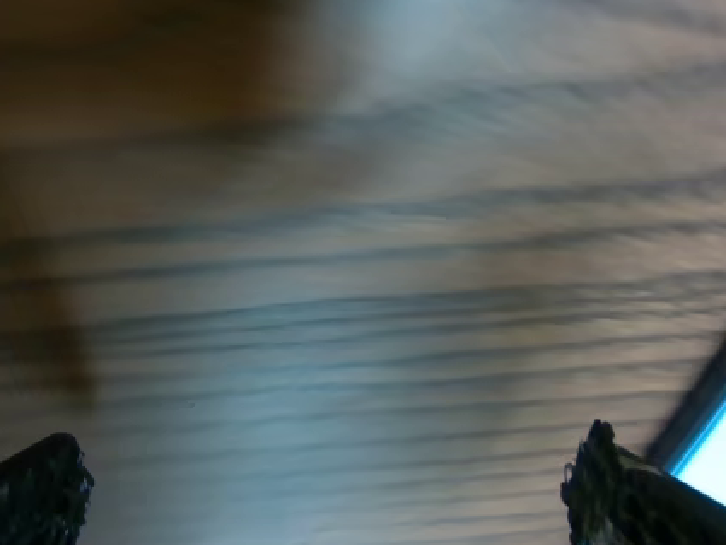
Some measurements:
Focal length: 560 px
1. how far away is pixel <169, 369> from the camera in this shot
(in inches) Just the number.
3.9
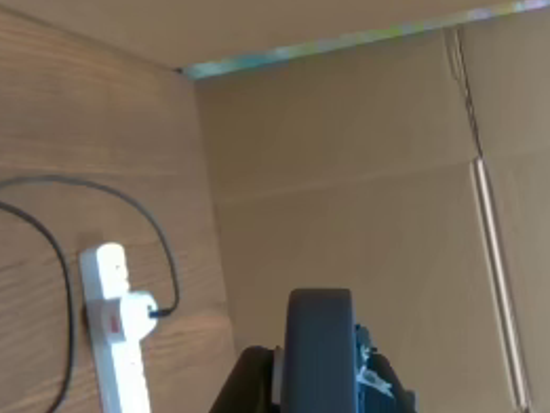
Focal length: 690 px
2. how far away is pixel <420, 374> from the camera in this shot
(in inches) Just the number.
41.7
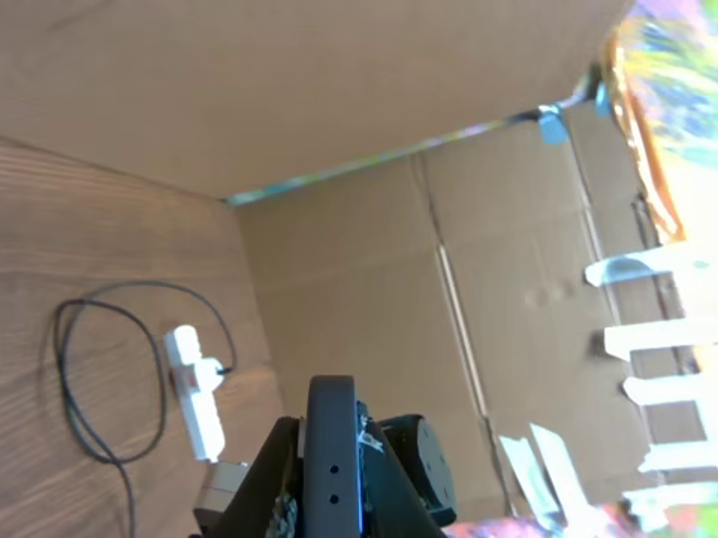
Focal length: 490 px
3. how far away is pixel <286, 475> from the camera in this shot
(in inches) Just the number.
2.7
